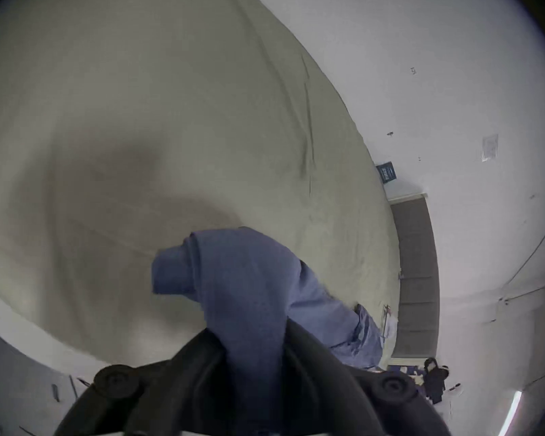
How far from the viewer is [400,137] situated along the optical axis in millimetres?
985

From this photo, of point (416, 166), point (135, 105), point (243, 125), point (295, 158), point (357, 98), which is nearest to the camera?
point (135, 105)

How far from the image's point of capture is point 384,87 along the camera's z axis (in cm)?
77.6

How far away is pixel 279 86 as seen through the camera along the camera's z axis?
31.6 centimetres

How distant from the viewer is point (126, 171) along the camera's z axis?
0.116 metres

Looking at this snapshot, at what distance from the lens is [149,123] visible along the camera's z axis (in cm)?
13.2

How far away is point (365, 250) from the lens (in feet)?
1.771

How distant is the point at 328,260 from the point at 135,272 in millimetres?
296

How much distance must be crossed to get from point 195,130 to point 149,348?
7.85 inches

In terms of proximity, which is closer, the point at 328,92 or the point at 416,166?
the point at 328,92

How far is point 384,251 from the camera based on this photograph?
79.6cm

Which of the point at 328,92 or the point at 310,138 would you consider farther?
the point at 328,92

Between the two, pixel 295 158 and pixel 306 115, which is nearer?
pixel 295 158

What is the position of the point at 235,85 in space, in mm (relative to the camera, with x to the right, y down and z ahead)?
(-48, -184, 223)

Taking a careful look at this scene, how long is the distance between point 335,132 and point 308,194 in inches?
13.27

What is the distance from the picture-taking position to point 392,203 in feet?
4.429

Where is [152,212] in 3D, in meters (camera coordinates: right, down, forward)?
(-0.092, -0.005, 0.130)

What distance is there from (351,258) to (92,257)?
46.4cm

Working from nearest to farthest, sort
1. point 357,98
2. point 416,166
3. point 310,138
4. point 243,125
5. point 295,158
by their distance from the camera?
1. point 243,125
2. point 295,158
3. point 310,138
4. point 357,98
5. point 416,166

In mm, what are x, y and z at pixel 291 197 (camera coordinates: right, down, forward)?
(28, -30, 273)

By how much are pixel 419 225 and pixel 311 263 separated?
4.187 feet

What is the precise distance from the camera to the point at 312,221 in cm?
30.6

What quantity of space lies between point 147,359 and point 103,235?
0.329 feet
